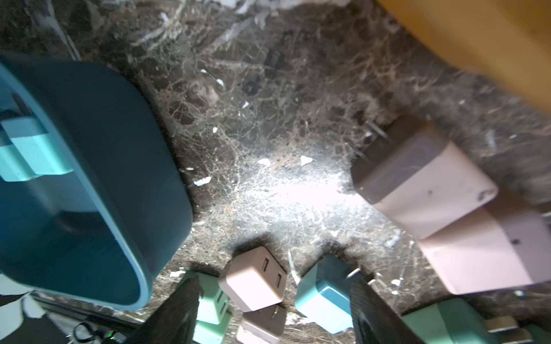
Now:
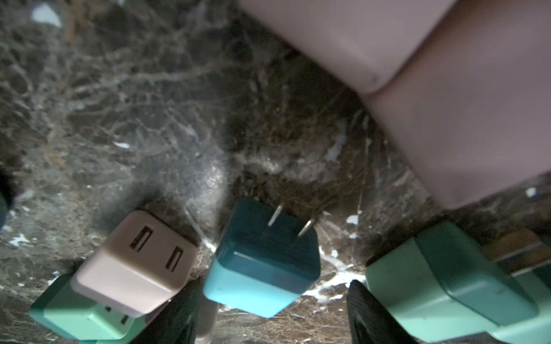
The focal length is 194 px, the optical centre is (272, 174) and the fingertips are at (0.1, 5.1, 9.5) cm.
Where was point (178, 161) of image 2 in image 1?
[297, 227]
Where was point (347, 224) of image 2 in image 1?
[391, 284]
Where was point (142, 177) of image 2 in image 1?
[272, 230]
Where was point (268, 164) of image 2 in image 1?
[349, 240]
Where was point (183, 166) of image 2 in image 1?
[299, 230]
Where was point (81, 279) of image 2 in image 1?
[228, 280]
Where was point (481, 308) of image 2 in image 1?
out of view
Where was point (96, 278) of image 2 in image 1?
[238, 282]
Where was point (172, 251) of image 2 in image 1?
[277, 275]
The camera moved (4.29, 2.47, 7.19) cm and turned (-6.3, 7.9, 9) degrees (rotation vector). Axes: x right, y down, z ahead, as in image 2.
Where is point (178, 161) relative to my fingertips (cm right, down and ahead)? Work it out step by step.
Match in image 1: (297, 227)
Lens distortion: small
With the camera's turn undone = (297, 227) rotated by (6.3, -7.9, -9) degrees = (276, 202)
Disparity in x = 276 - 178 = 98 px
Pixels from centre = 276 - 272 = 4 px
Depth = (focal length * move right - pixels from centre * move ahead) / disparity = (194 * 4.29 - 4 * 7.19) / 98 = (832.26 - 28.76) / 98 = 803.5 / 98 = 8.2 cm
Right of the camera = (x - centre x) * depth / focal length = (178 - 272) * 8.2 / 194 = -4.0 cm
Down from the camera = (y - centre y) * depth / focal length = (161 - 174) * 8.2 / 194 = -0.5 cm
Offset = (right, down, depth) - fingertips = (-4.0, -0.5, 8.2) - (0.1, 5.1, 9.5) = (-4.1, -5.6, -1.3) cm
If I closed now, would that point be between the fingertips? no
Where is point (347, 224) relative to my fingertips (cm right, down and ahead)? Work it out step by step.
Match in image 1: (391, 284)
Lens distortion: small, but non-square pixels can throw off triangulation
Estimated depth ~ 9.3 cm
Right of the camera = (x - centre x) * depth / focal length = (347 - 272) * 9.3 / 194 = 3.6 cm
Down from the camera = (y - centre y) * depth / focal length = (224 - 174) * 9.3 / 194 = 2.4 cm
Offset = (right, down, depth) - fingertips = (3.6, 2.4, 9.3) - (0.1, 5.1, 9.5) = (3.5, -2.7, -0.2) cm
If I closed now, would that point be between the fingertips? no
